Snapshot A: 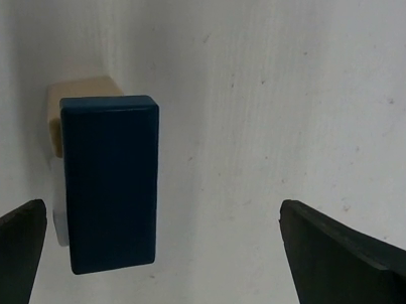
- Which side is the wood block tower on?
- left
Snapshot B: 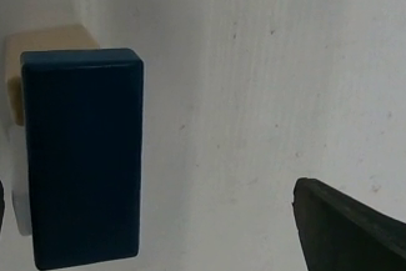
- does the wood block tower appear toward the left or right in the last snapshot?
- left
